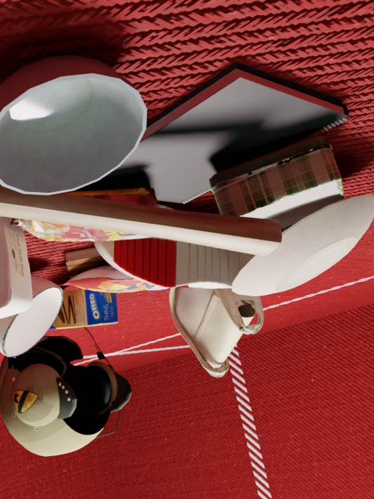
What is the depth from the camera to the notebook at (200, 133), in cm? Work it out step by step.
Edge pixels: (84, 188), (288, 83)
Physical size parallel to the image plane ≈ 20.1 cm
Apparent size = √((288 - 84)² + (188 - 83)²) = 229 px
Focal length ≈ 640 px
Distance from the camera = focal length · physical size / apparent size = 640 · 20.1 / 229 = 56.2 cm
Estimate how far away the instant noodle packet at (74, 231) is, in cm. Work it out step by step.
Edge pixels: (15, 220), (157, 202)
Physical size parallel to the image plane ≈ 13.7 cm
Apparent size = √((157 - 15)² + (220 - 202)²) = 143 px
Distance from the camera = focal length · physical size / apparent size = 640 · 13.7 / 143 = 61.3 cm
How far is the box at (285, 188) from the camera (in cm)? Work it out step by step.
Edge pixels: (219, 211), (338, 169)
Physical size parallel to the image plane ≈ 13.0 cm
Apparent size = √((338 - 219)² + (211 - 169)²) = 126 px
Distance from the camera = focal length · physical size / apparent size = 640 · 13.0 / 126 = 66.0 cm
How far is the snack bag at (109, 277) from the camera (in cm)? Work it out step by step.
Edge pixels: (68, 280), (164, 289)
Physical size parallel to the image plane ≈ 13.3 cm
Apparent size = √((164 - 68)² + (289 - 280)²) = 96 px
Distance from the camera = focal length · physical size / apparent size = 640 · 13.3 / 96 = 88.7 cm
